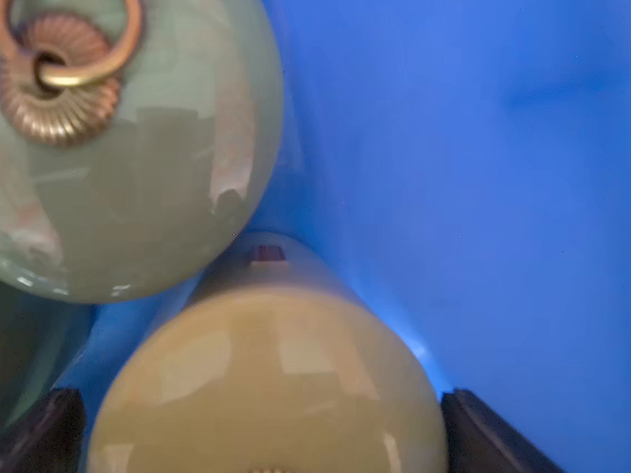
Which side would I find the lid at pixel <92, 207> on relative to my fingers, left or right? Use a full sentence.
=> The side of the gripper that the lid at pixel <92, 207> is on is the left.
please estimate depth for the lid at pixel <92, 207>
Use a full sentence.
=> From the look of it, the lid at pixel <92, 207> is 2.9 inches from the camera.
